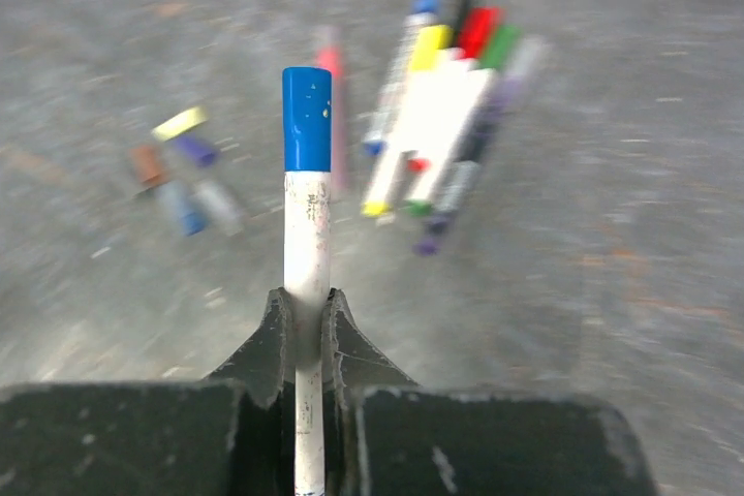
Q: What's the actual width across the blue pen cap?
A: 1.4 centimetres
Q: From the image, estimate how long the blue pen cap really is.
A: 3.1 centimetres
